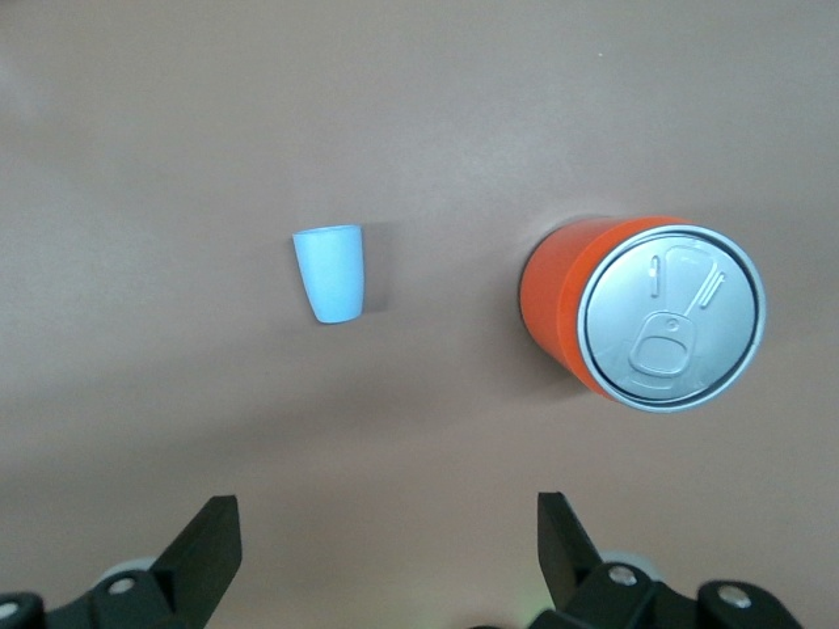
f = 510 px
**Report the longest visible dimension of the cup at [331, 252]. (Unit: centimetres) Answer in JSON.**
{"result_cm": 11.1}

**How wide is the cup at [331, 252] where the fingers would close on it? (Unit: centimetres) Answer in JSON.**
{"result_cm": 7.1}

**Determine whether the cup at [331, 252] or the orange can is closer to the camera. Answer in JSON.**
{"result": "orange can"}

